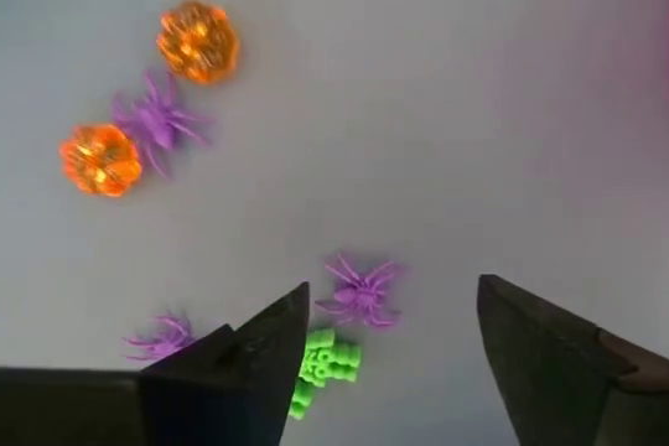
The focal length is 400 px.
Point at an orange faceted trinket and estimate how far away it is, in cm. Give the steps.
Pixel: (197, 37)
Edges: (167, 59), (231, 27)
Apparent span = sqrt((231 - 167)**2 + (59 - 27)**2) = 72 px
Real span ~ 2.2 cm
Distance from the camera = focal length * real span / apparent span = 400 * 2.2 / 72 = 12.2 cm
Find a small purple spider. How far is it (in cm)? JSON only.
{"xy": [359, 297], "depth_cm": 14.4}
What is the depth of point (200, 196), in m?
0.14
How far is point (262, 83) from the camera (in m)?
0.13
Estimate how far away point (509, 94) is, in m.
0.13
